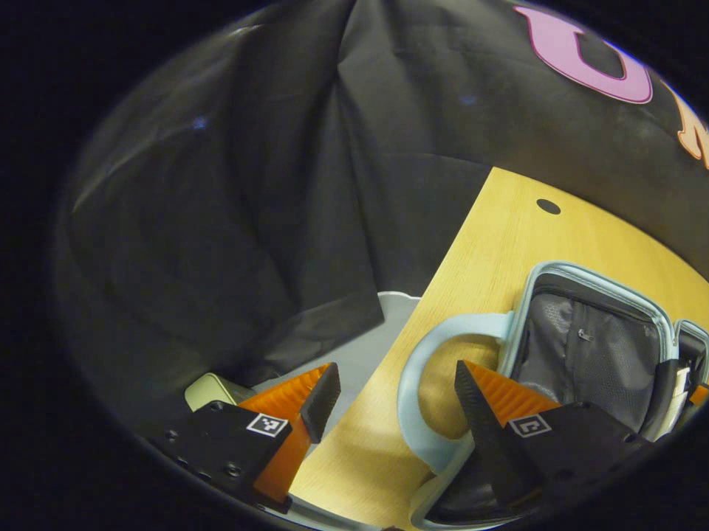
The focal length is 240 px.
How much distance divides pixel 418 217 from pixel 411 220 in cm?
2.6

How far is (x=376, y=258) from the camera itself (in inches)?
33.68

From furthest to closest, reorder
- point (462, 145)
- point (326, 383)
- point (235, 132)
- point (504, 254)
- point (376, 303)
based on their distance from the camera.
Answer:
point (376, 303) > point (462, 145) > point (235, 132) > point (504, 254) > point (326, 383)

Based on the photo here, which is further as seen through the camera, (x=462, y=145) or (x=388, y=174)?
(x=388, y=174)

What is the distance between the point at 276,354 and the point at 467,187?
0.799 m

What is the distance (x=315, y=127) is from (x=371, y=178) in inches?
9.08

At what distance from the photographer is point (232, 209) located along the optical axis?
0.423m

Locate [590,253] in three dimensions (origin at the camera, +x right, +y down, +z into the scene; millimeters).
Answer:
(381, -26, 242)

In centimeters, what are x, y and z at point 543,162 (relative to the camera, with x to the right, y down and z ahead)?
(40.8, -27.5, 35.7)

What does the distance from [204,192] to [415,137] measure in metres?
0.479

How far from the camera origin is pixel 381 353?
0.796m

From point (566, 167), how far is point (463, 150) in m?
0.255

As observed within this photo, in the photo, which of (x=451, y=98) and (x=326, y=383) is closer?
(x=326, y=383)

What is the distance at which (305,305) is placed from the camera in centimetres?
69.9

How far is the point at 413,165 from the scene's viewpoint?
537mm

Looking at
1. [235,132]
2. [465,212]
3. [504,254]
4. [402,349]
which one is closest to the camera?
[402,349]

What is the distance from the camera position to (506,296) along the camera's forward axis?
22.1 cm

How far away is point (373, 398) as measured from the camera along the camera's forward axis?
0.551 feet

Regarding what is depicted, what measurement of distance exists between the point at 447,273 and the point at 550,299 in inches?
4.80

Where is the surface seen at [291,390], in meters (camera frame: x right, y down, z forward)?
(-0.034, 0.068, 0.099)

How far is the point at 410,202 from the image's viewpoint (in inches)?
24.69

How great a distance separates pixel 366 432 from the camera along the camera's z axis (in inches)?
5.79

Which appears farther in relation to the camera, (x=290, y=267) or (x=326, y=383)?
(x=290, y=267)
